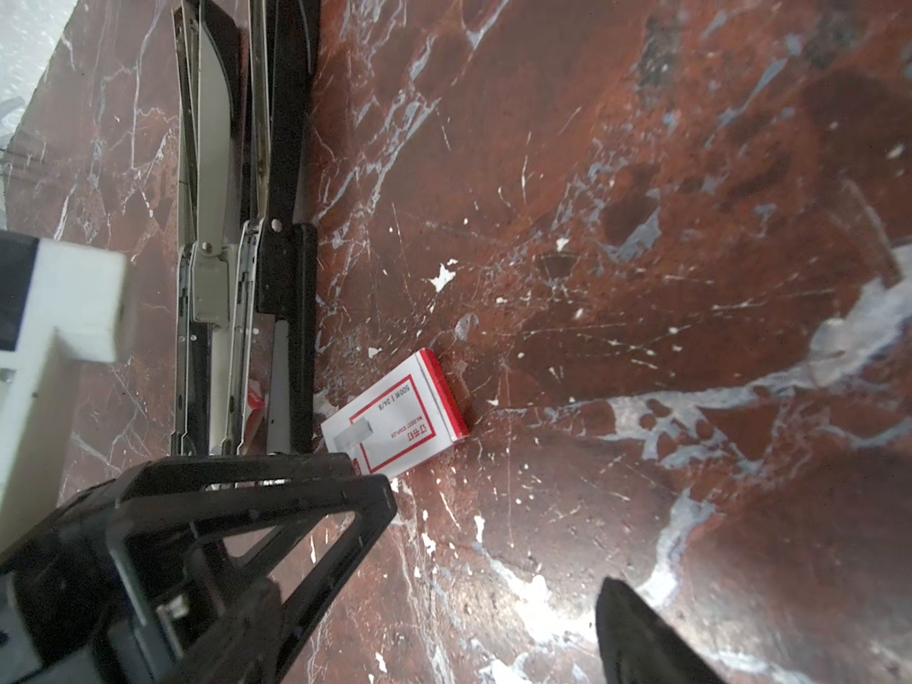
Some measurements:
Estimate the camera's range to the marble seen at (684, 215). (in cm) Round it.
13
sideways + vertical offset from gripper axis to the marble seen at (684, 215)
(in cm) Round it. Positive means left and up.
(-8, 7)
